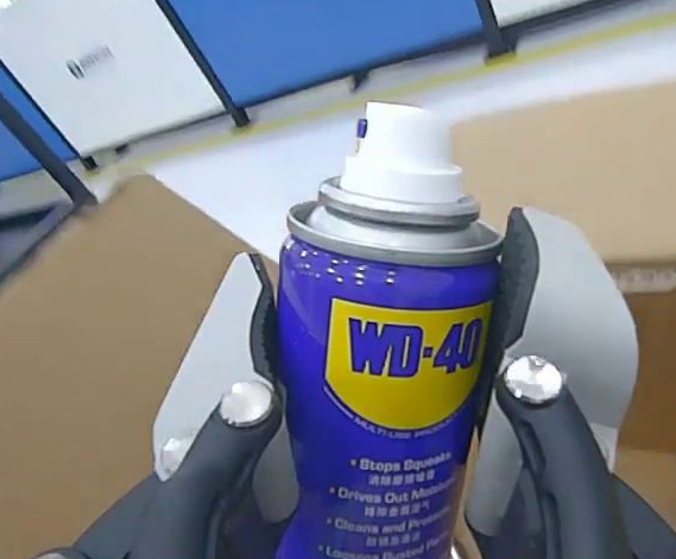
The real-world distance between the surface at (402,96) and the surface at (516,498) is approximately 2.4 m.
The distance from the camera to the surface at (304,145) is 2.3 m.
From the lens, the surface at (93,451) is about 0.3 m away.
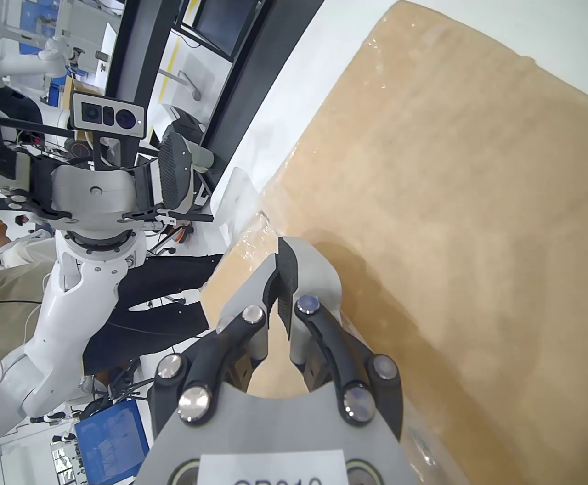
The real-world distance between the surface at (425,177) and the surface at (59,351) is approximately 0.5 m.
The distance from the camera to the surface at (88,318) is 0.3 m.
From the lens, the surface at (59,351) is about 0.3 m away.
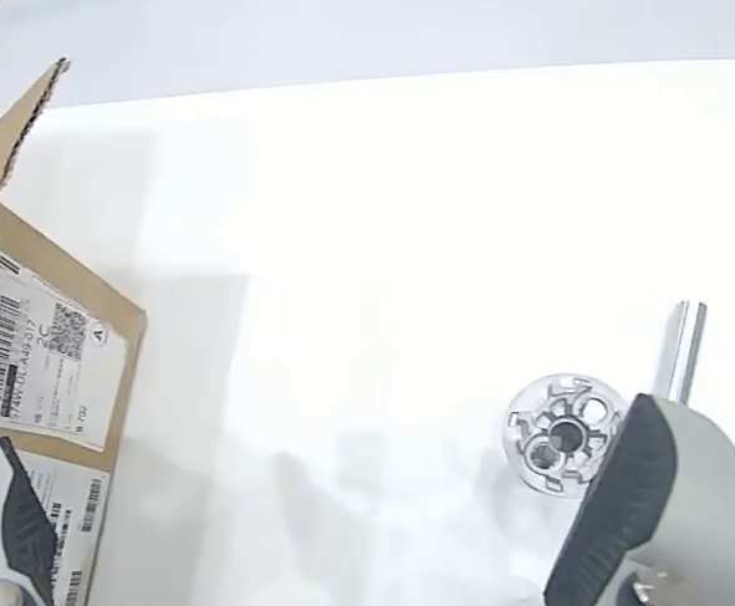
The real-world distance between the surface at (345,31) and the surface at (429,87) is approximately 1.0 m.
The distance from the camera to the surface at (729,382) is 0.3 m.
From the lens, the surface at (345,31) is about 1.3 m away.
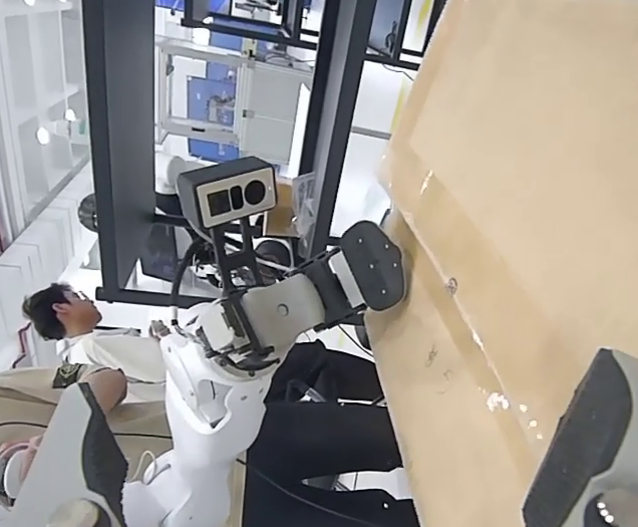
The real-world distance between the surface at (108,101) and the surface at (571,524) is approximately 0.7 m.
The distance from the camera to the surface at (108,101) is 0.7 m.
From the lens, the surface at (454,41) is about 0.3 m away.
